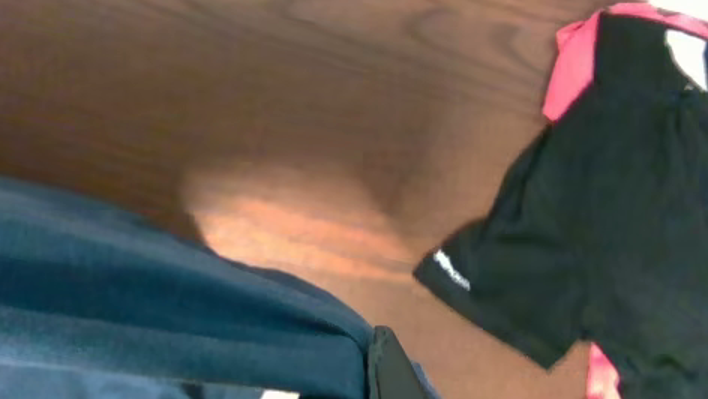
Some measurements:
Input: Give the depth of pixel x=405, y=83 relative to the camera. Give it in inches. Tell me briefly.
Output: Looks like 19.0 in.
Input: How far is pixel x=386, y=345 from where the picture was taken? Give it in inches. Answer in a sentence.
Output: I'd say 3.3 in.
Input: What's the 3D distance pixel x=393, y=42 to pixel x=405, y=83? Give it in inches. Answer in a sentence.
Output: They're about 1.7 in apart.
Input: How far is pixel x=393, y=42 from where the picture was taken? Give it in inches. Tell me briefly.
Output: About 19.2 in.
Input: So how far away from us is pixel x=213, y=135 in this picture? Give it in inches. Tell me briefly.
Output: Roughly 18.2 in.
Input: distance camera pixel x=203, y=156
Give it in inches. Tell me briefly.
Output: Close to 18.1 in.
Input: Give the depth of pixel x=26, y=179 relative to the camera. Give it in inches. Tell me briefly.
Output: 17.5 in, roughly.
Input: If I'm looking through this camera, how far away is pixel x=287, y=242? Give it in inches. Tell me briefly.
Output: 18.0 in.
